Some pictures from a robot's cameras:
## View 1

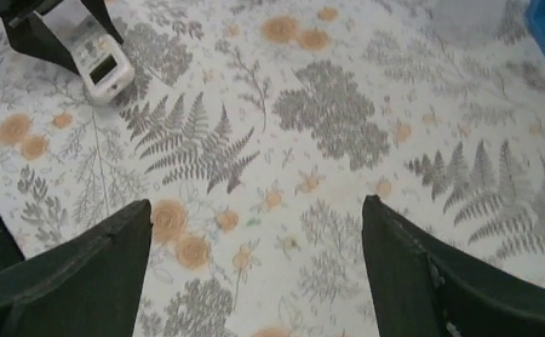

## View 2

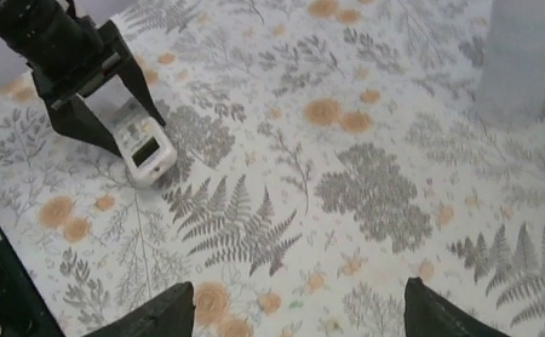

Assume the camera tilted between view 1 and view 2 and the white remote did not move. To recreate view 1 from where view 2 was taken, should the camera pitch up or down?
Down.
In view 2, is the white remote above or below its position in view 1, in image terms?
Below.
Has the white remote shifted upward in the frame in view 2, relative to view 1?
No.
